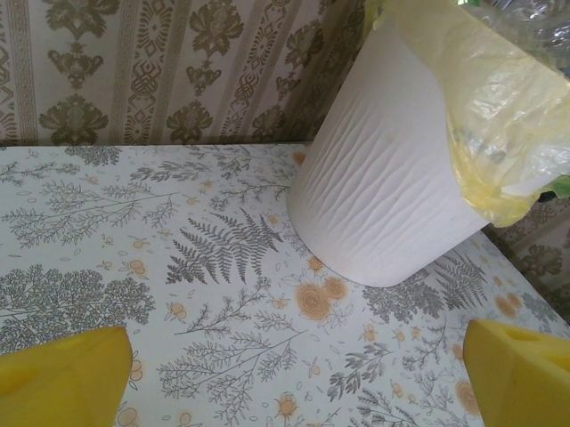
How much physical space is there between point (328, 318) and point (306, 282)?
0.048 m

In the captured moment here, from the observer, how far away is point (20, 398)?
0.199ft

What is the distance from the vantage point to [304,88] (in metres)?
0.555

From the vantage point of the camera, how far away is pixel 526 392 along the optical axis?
0.069 metres

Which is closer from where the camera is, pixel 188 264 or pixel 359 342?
pixel 188 264

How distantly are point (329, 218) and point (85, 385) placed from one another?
13.72 inches

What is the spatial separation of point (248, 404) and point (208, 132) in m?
0.370

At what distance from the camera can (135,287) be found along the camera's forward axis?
1.058 feet

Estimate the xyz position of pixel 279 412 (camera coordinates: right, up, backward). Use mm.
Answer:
(-8, -176, -305)

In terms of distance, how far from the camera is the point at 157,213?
38.8 centimetres

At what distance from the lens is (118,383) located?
0.089 meters

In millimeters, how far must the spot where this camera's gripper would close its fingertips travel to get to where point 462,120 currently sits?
251

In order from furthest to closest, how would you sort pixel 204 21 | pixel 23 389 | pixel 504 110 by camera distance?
pixel 204 21, pixel 504 110, pixel 23 389

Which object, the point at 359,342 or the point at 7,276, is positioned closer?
the point at 7,276

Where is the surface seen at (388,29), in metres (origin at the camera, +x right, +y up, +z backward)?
(0.091, 0.167, -0.311)

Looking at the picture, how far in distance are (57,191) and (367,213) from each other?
32.3 cm

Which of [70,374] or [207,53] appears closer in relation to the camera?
[70,374]

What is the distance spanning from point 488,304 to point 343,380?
12.84 inches

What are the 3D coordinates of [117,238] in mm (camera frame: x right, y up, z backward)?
(-172, -25, -346)

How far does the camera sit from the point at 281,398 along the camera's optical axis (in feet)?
1.030

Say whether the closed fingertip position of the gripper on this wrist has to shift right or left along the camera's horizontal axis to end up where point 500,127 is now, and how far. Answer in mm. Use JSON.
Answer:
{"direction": "right", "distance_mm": 161}

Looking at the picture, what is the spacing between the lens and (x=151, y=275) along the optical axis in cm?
33.7

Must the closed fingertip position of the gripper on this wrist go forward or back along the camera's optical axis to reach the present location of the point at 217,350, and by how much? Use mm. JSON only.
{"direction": "forward", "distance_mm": 224}

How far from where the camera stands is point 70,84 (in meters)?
0.360

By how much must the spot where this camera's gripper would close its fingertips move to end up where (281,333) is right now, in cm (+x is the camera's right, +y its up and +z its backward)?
(-0.8, -8.9, -26.5)

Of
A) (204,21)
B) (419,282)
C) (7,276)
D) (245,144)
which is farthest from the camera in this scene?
(245,144)

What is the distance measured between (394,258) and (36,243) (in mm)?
364
